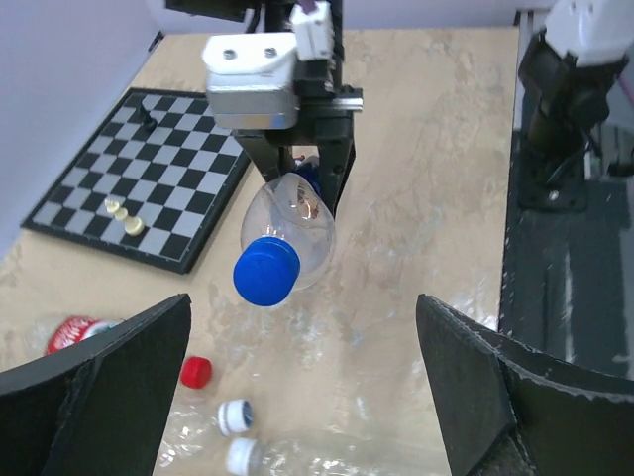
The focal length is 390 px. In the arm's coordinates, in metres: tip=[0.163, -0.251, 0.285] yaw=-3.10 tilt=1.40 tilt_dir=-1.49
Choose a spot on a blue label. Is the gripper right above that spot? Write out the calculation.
Blue label: at (310, 175)
Spot straight below the gripper: (382, 410)
Gap right in the image ≈ -0.016 m
Gap up in the image ≈ 0.128 m
Image right, in the arm's axes = (cos(yaw), sin(yaw)) = (cos(-3.10), sin(-3.10)) = (-0.999, -0.042)
Image up, in the arm's axes = (-sin(yaw), cos(yaw)) = (0.042, -0.999)
Move = gap right × image right + gap up × image up = -0.016 × (-0.999, -0.042) + 0.128 × (0.042, -0.999) = (0.021, -0.127) m
New position = tip + move = (0.163, -0.251) + (0.021, -0.127) = (0.184, -0.378) m
Distance to move = √(0.021² + (-0.127)²) = 0.129 m
Lined up (within 0.02 m)? 0.129 ≥ 0.02, so no
